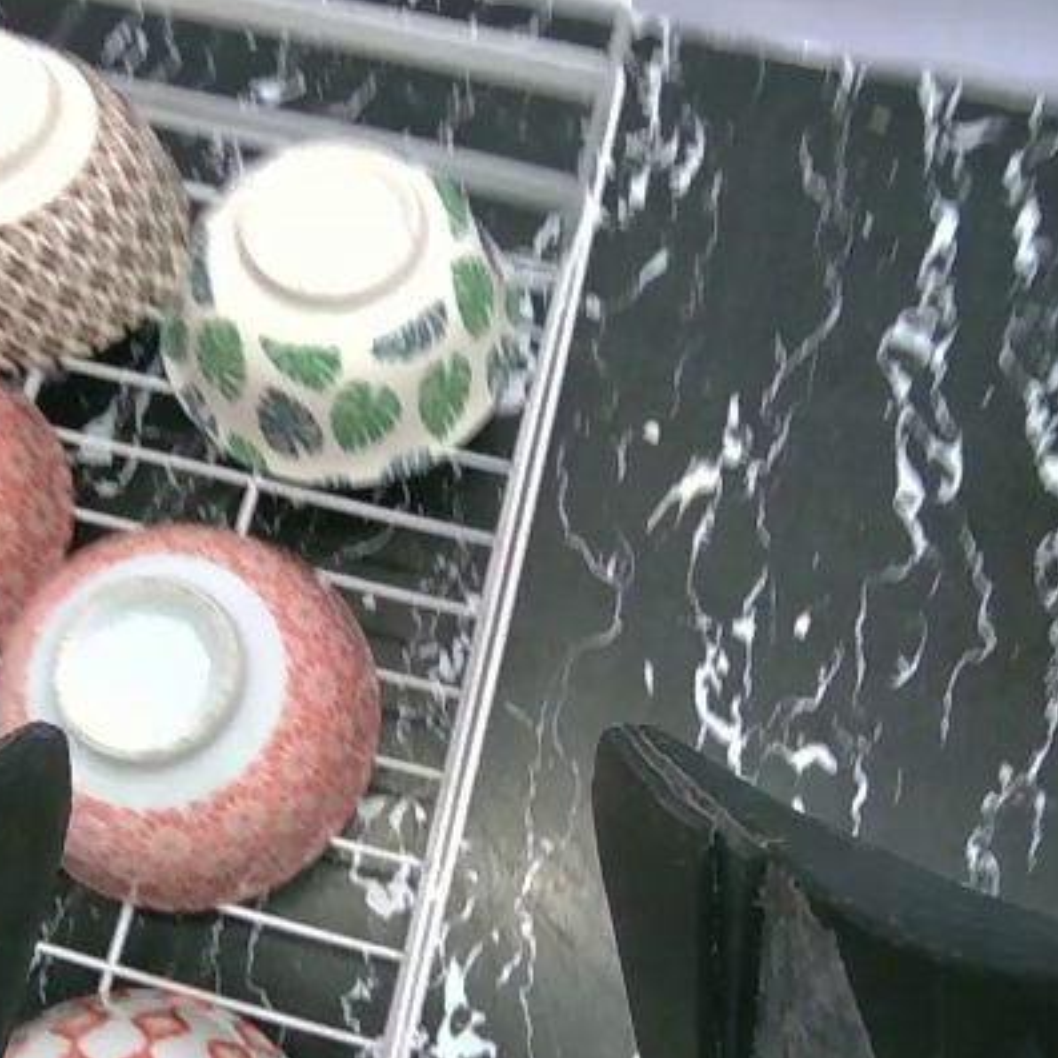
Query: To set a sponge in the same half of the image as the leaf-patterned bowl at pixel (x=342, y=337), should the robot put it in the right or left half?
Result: left
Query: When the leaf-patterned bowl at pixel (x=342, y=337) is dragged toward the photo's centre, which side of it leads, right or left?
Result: right
